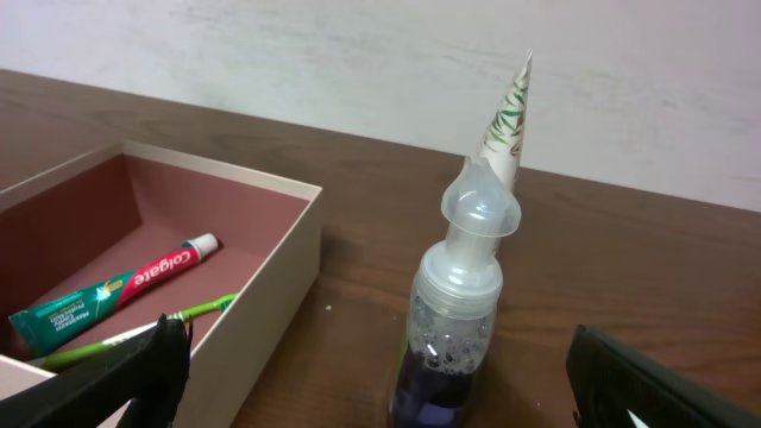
Compared with the bottle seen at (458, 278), the toothpaste is, in distance from the camera, farther.
If the robot picked up the toothpaste, it would carry it to the bottle by moving it to the right in the frame.
